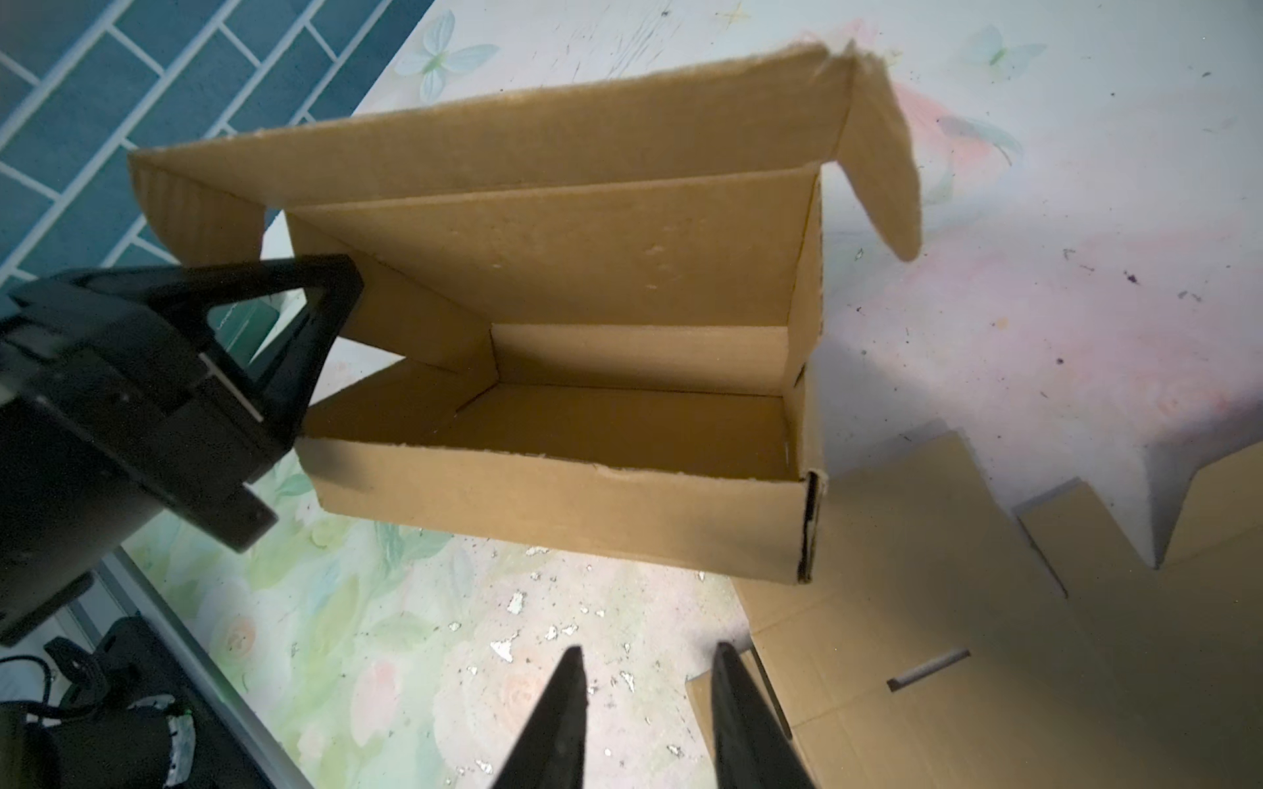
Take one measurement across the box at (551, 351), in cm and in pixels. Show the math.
Actual size: about 12.0 cm
Edge pixels: (511, 94), (583, 551)
Size in pixels = sqrt((583 - 511)^2 + (551 - 94)^2) = 463 px
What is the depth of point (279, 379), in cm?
16.8
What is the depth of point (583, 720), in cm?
8.7
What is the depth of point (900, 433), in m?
0.245
